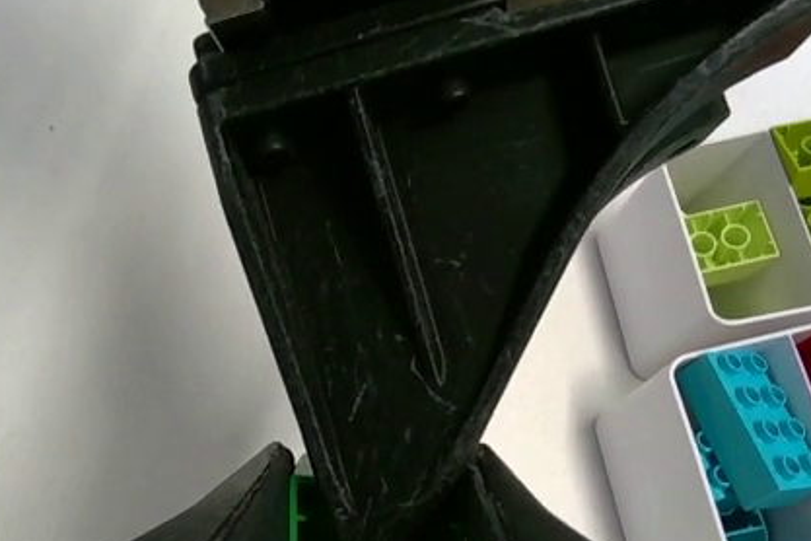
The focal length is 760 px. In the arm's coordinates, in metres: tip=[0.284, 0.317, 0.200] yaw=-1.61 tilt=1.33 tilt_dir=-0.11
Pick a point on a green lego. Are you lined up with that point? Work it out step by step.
Green lego: at (732, 238)
Going straight down, the gripper lands at: (378, 462)
Gap right in the picture ≈ 0.203 m
Gap up in the picture ≈ 0.171 m
Picture right, in the arm's axes = (cos(yaw), sin(yaw)) = (cos(-1.61), sin(-1.61)) = (-0.039, -0.999)
Picture up, in the arm's axes = (-sin(yaw), cos(yaw)) = (0.999, -0.039)
Move = gap right · picture right + gap up · picture up = 0.203 · (-0.039, -0.999) + 0.171 · (0.999, -0.039) = (0.163, -0.209) m
Target = tip + move = (0.284, 0.317) + (0.163, -0.209) = (0.447, 0.108) m
Distance to move = √(0.163² + (-0.209)²) = 0.265 m
Lined up (within 0.02 m)? 0.265 ≥ 0.02, so no
